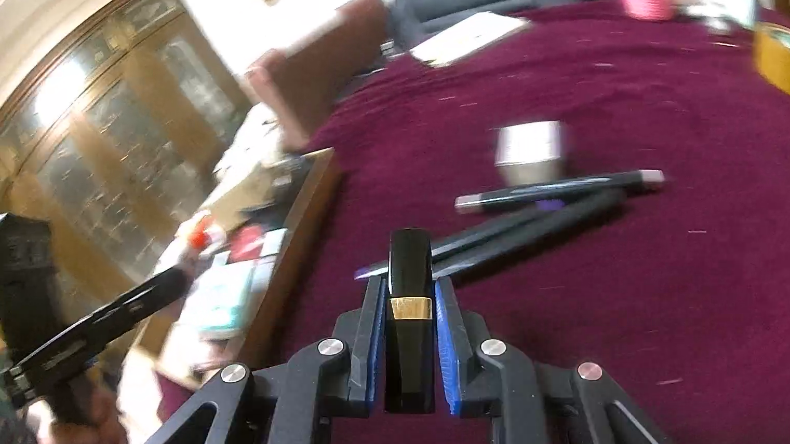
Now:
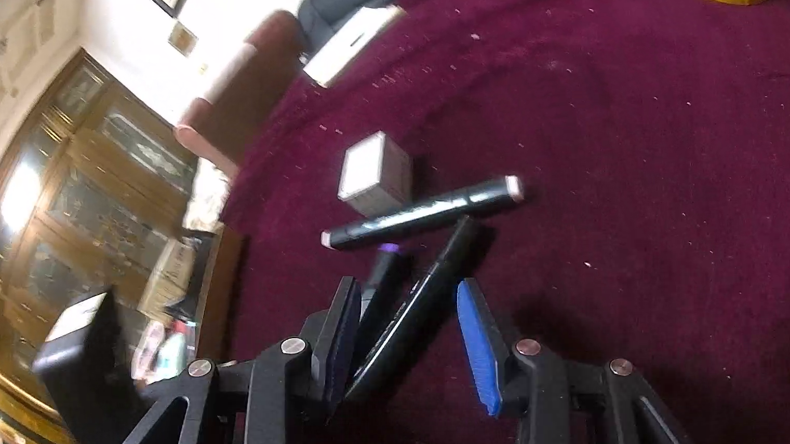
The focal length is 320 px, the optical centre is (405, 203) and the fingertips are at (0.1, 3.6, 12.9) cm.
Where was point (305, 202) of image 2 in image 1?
[425, 155]
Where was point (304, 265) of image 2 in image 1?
[424, 206]
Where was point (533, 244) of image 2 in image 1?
[655, 217]
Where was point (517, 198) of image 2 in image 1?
[649, 186]
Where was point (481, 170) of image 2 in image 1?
[612, 162]
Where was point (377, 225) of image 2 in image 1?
[538, 189]
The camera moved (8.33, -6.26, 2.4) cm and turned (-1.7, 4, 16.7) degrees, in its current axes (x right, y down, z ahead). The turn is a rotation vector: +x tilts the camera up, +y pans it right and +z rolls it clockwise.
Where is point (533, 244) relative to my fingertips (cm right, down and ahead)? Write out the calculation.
In image 1: (655, 217)
Lens distortion: too large to triangulate
Depth ≈ 14.8 cm
Right of the camera ≈ 6.3 cm
Down from the camera ≈ 2.1 cm
Offset = (right, down, depth) - fingertips = (6.3, 2.1, 14.8) - (0.1, 3.6, 12.9) = (6.2, -1.5, 1.9) cm
Would closing now pinch that exact spot? no
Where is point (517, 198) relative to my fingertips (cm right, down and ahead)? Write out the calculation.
In image 1: (649, 186)
Lens distortion: too large to triangulate
Depth ≈ 16.0 cm
Right of the camera ≈ 5.9 cm
Down from the camera ≈ -0.2 cm
Offset = (right, down, depth) - fingertips = (5.9, -0.2, 16.0) - (0.1, 3.6, 12.9) = (5.8, -3.8, 3.1) cm
Would closing now pinch that exact spot? no
